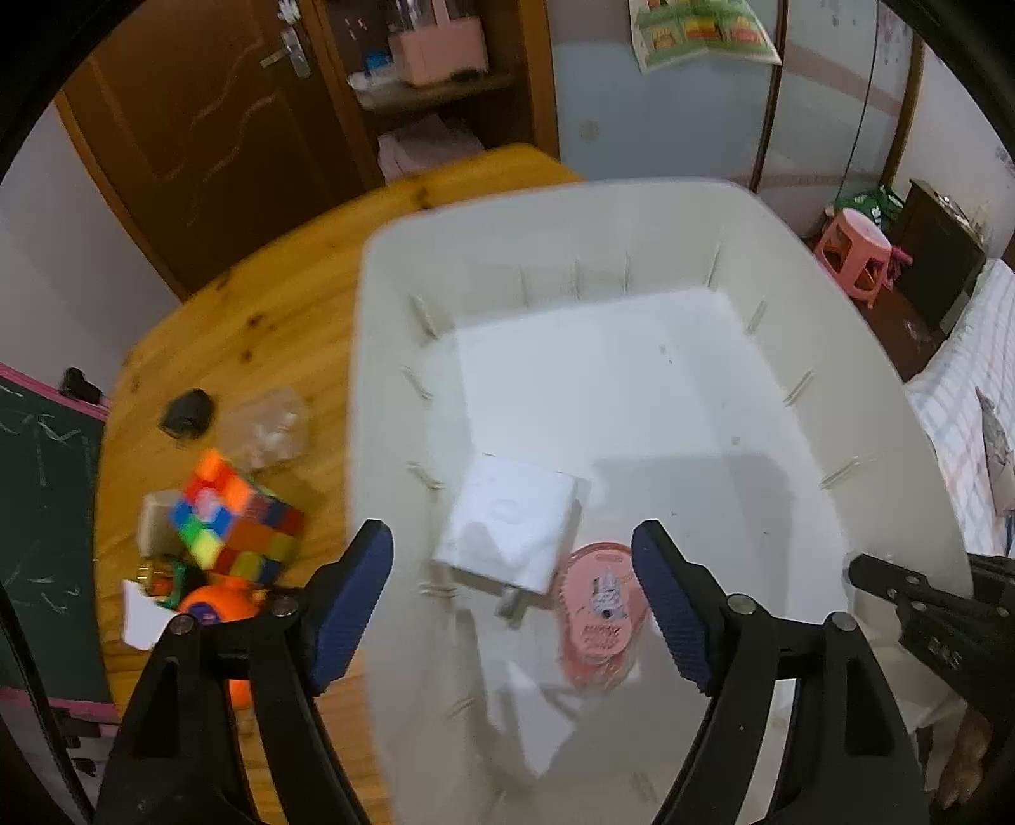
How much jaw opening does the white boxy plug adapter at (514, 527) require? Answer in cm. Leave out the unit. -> 5.2
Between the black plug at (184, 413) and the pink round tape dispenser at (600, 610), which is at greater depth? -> black plug
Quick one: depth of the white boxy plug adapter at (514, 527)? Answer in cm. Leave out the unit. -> 16.8
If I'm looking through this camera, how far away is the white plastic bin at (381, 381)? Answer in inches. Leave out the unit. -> 6.8
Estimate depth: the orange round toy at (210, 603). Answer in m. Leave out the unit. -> 0.160
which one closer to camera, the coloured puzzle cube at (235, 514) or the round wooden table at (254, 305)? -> coloured puzzle cube
